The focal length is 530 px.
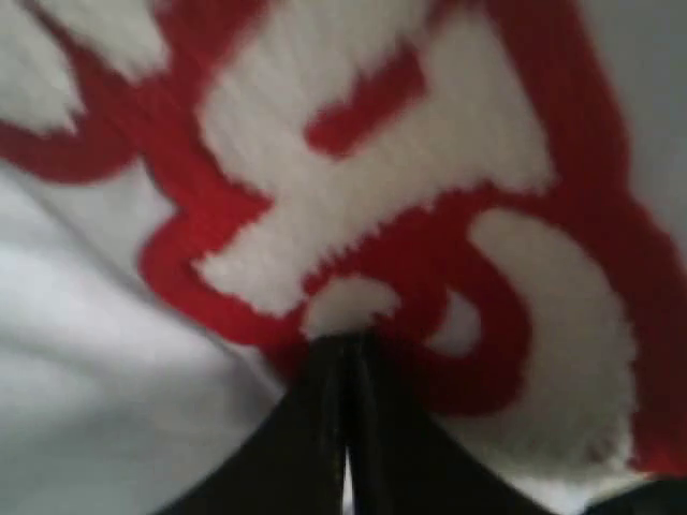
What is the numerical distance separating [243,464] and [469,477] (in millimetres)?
29

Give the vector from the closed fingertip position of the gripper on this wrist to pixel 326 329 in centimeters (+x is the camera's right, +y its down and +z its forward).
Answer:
(-0.5, -1.1, -0.7)

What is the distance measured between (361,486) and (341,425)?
0.041 feet

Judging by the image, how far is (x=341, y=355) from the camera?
0.103m

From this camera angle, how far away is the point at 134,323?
0.107 meters

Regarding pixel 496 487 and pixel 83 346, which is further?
pixel 83 346

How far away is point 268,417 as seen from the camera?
0.082m

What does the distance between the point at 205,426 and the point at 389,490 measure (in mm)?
66

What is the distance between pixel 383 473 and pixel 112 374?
0.223 ft

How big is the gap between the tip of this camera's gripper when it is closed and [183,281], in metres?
0.042

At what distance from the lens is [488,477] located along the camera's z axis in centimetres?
6.7

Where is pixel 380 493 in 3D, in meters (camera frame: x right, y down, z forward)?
(0.005, 0.031, 0.063)

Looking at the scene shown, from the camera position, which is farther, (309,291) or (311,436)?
(309,291)

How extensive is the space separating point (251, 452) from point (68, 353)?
54 mm

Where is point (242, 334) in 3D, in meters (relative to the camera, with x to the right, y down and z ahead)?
(-0.021, 0.021, 0.111)

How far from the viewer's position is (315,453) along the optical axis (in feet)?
0.237

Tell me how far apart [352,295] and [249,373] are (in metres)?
0.029

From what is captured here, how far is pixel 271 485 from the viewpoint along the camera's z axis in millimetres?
64

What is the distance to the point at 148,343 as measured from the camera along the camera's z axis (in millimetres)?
109

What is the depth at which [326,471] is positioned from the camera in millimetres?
68

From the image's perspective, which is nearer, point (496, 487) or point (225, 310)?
point (496, 487)

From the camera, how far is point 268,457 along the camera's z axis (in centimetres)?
7.1

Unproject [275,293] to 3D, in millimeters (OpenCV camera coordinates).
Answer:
(-14, 12, 108)
